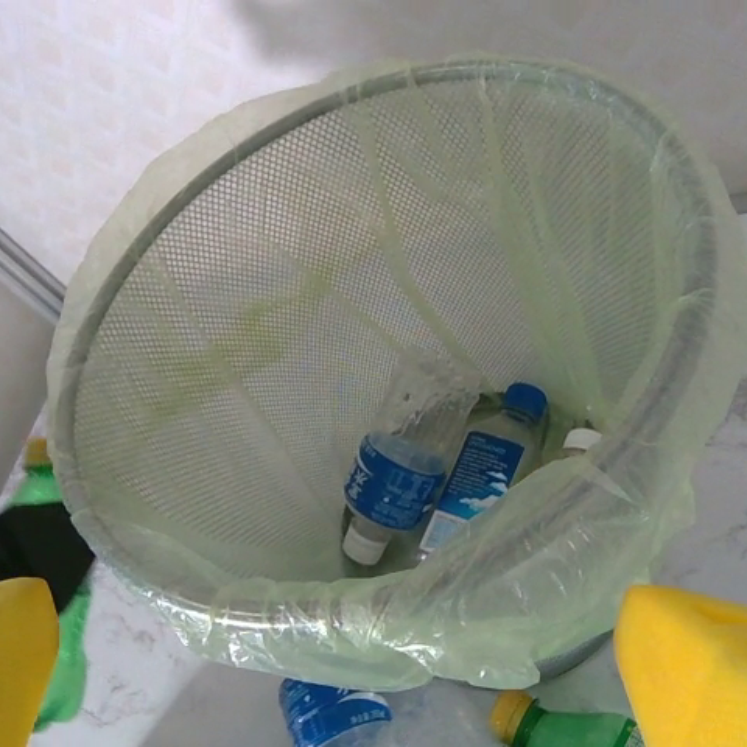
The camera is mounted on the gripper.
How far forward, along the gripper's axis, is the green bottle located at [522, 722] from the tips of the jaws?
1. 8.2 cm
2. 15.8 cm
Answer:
2.
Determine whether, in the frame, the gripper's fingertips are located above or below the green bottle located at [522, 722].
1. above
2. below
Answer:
1.
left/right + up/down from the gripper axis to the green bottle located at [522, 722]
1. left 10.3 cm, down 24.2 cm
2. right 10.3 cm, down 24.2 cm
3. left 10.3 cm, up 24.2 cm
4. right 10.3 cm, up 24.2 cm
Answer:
2.
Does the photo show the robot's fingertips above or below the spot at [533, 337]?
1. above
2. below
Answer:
2.
